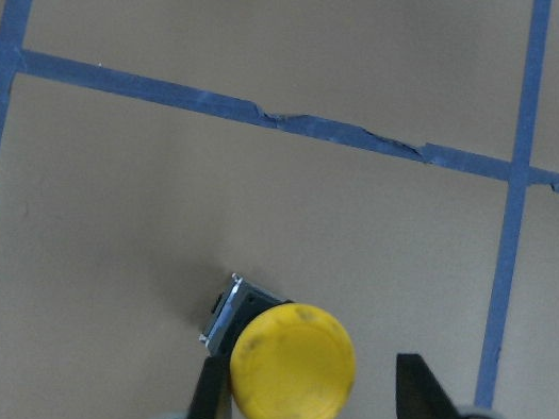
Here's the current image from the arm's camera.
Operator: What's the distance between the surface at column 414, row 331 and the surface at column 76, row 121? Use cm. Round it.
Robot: 18 cm.
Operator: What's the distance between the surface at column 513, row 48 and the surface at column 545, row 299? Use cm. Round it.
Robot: 13 cm.
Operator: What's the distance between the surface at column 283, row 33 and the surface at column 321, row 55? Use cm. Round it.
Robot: 2 cm.
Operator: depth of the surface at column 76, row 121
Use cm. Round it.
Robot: 21 cm.
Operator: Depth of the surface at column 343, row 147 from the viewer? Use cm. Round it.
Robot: 23 cm.
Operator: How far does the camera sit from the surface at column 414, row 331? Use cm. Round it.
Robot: 24 cm.
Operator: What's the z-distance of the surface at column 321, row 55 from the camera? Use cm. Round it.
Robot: 23 cm.
